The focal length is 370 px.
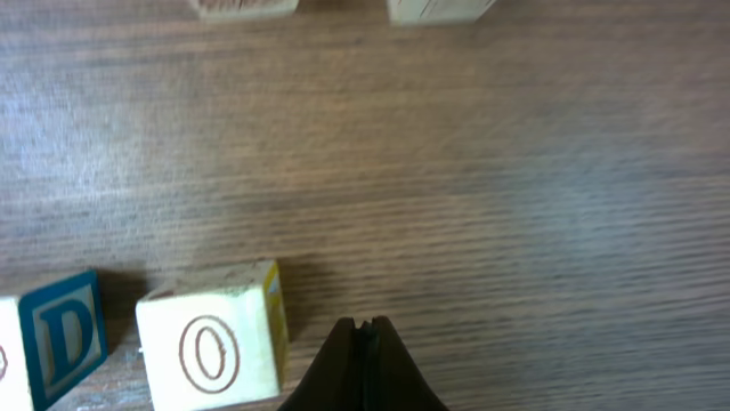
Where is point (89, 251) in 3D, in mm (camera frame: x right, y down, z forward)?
(-84, 14, 112)

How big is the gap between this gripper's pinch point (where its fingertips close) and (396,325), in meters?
0.03

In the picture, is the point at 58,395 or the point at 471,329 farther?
the point at 471,329

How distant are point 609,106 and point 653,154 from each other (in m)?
0.02

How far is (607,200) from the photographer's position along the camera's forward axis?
13.0cm

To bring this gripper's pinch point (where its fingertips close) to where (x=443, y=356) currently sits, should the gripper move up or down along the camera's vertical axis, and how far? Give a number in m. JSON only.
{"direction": "down", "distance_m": 0.018}

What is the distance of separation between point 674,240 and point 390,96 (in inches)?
4.57

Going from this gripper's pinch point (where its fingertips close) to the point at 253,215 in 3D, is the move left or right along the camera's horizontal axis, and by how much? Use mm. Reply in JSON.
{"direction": "left", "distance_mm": 34}

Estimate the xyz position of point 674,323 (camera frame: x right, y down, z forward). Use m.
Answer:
(0.115, 0.044, 0.136)

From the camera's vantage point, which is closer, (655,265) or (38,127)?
(38,127)

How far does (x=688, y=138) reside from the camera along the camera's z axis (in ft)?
0.43

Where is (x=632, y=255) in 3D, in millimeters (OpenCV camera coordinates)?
(96, 18, 132)

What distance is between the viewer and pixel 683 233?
13.4 centimetres

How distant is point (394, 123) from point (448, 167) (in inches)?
0.91

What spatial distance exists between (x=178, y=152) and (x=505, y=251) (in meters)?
0.11

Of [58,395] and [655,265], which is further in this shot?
[655,265]

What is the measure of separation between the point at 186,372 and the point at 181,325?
0.01m

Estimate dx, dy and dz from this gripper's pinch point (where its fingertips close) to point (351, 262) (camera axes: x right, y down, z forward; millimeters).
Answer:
(-3, -16, 26)

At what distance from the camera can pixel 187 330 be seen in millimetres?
87

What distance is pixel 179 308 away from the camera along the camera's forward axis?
0.09 meters

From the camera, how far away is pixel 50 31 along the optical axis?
0.11 meters

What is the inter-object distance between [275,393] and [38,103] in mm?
108

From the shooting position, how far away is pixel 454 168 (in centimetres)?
12.3

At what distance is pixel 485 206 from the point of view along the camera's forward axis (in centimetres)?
12.5

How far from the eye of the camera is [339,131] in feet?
0.39
